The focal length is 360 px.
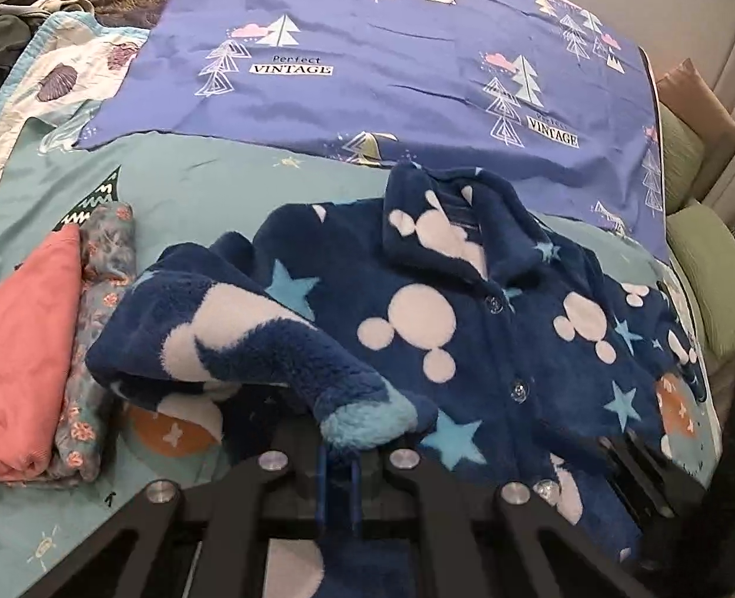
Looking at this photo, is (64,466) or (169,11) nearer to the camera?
(64,466)

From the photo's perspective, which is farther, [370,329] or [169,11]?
[169,11]

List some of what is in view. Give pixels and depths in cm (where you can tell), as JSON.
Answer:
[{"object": "purple tree-print cover", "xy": [382, 46], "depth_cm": 64.4}, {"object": "navy fleece jacket", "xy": [500, 340], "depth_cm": 28.8}, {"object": "folded coral garment", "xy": [23, 352]}, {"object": "teal sheet", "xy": [211, 193], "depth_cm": 36.3}]

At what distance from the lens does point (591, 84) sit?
0.747 metres

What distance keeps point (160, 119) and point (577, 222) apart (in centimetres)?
78.3

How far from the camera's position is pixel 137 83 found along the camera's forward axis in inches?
21.51

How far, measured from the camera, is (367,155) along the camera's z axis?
53.5 centimetres

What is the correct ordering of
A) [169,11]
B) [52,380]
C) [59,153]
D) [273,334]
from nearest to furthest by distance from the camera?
[273,334], [52,380], [59,153], [169,11]

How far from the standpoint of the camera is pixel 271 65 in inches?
23.31

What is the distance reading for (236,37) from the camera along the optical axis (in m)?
0.610

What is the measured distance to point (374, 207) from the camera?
338 mm

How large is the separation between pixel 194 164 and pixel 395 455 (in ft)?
1.419

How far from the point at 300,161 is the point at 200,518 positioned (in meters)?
0.424

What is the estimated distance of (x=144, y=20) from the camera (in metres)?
0.579

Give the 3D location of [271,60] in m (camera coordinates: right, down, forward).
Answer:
(-0.184, -0.481, 0.597)

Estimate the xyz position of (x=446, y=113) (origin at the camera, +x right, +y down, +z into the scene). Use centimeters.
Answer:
(15.6, -35.2, 61.7)

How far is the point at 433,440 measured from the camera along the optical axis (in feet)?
0.746

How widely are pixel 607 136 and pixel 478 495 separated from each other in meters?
1.054
